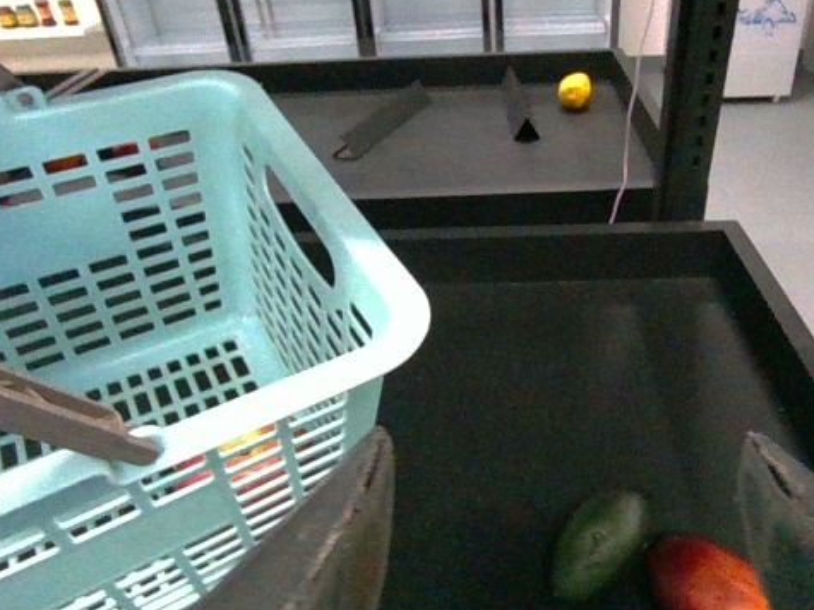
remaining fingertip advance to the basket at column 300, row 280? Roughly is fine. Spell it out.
twenty-eight centimetres
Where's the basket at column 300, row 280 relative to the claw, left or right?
left
